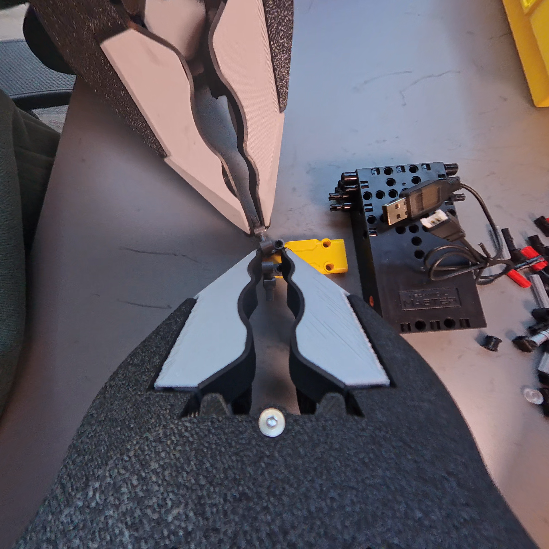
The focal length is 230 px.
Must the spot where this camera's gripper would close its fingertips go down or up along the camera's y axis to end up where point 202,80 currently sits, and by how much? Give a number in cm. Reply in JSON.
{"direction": "up", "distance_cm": 14.2}

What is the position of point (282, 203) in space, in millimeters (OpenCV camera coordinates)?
(6, -53, 170)

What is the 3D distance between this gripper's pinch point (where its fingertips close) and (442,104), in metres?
0.185

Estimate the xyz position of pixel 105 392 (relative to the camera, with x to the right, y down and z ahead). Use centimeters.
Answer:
(-4.5, 3.1, 6.1)

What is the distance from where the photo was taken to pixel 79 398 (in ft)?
0.475

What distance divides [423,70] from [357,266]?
0.595 feet

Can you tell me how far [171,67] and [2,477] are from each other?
241mm

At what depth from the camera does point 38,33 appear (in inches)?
7.23

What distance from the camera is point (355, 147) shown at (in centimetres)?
17.9

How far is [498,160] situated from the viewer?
0.571 ft

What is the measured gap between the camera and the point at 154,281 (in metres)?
0.160

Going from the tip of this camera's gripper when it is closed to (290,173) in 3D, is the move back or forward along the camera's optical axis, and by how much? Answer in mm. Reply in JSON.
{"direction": "forward", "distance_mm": 22}

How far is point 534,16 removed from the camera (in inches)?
6.44

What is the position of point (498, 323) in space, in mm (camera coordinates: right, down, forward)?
(146, 32, 150)

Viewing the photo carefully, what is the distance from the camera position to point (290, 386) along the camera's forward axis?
0.474ft

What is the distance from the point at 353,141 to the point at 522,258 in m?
0.141

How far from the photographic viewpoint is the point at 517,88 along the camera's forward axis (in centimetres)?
18.7

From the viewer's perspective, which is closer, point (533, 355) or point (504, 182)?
point (533, 355)

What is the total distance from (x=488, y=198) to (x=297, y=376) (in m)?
0.196

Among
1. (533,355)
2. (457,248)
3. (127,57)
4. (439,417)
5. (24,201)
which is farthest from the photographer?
(24,201)

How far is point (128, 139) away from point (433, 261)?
235 millimetres

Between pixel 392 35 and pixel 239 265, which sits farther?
pixel 392 35

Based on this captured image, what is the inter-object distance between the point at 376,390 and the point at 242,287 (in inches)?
2.43

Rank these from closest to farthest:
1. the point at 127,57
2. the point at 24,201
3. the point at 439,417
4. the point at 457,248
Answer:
the point at 439,417, the point at 127,57, the point at 457,248, the point at 24,201

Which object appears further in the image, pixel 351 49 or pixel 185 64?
pixel 351 49

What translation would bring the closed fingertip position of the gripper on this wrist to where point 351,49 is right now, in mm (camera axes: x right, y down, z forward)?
(66, -179, 45)

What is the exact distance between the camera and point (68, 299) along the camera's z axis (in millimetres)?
158
